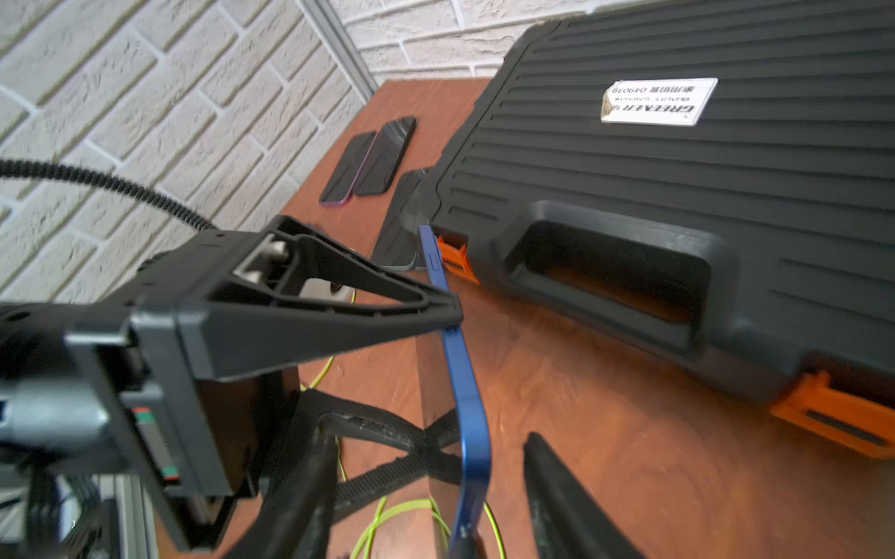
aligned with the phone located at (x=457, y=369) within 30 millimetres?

Yes

